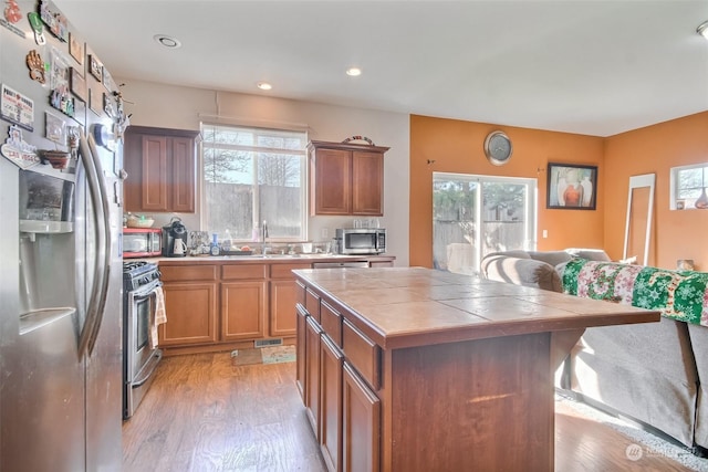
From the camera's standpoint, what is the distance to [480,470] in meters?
1.16

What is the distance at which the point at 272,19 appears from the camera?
2.63 meters

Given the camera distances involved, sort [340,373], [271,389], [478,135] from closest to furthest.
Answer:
[340,373], [271,389], [478,135]

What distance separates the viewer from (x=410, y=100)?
4270 mm

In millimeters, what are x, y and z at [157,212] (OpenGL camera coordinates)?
(-2121, 251, -3629)

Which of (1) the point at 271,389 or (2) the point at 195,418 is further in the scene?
(1) the point at 271,389

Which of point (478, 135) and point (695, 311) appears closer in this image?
point (695, 311)

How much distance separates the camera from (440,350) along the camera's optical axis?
1080 mm

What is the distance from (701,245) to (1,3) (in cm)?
667

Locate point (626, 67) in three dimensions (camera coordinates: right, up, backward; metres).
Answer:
(2.79, 1.72, -3.43)

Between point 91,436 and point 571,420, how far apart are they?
260cm

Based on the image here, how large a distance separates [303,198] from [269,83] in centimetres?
140

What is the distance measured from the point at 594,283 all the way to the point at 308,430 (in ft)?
6.83

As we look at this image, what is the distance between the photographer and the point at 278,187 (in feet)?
14.2

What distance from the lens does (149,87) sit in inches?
148

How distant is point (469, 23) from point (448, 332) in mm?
2704

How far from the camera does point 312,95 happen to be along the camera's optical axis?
162 inches

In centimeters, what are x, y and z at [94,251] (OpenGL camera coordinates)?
(-94, -6, -122)

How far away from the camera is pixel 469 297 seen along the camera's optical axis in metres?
1.41

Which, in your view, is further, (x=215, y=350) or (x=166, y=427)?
(x=215, y=350)

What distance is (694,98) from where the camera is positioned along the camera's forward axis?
413 centimetres

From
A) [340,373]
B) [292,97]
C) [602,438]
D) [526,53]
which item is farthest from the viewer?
[292,97]

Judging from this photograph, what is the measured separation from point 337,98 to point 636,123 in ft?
14.9
